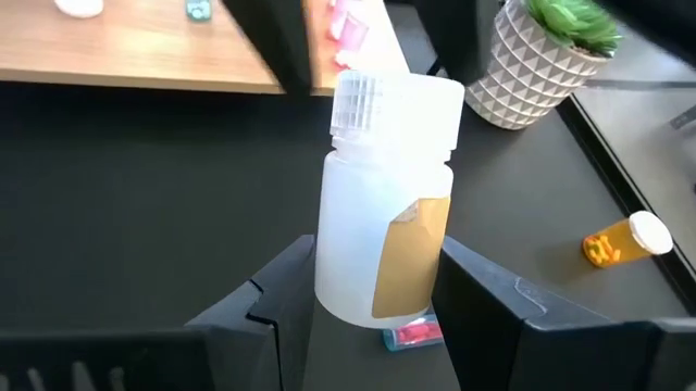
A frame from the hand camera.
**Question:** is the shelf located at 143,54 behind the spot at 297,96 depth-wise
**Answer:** yes

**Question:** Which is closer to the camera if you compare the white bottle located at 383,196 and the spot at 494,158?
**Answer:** That would be the white bottle located at 383,196.

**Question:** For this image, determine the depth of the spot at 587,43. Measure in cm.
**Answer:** 36.9 centimetres, roughly.

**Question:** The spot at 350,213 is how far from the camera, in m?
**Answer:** Somewhere near 0.081 metres.

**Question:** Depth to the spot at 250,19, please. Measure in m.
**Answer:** 0.077 metres from the camera.

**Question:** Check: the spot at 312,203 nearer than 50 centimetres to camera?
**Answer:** yes

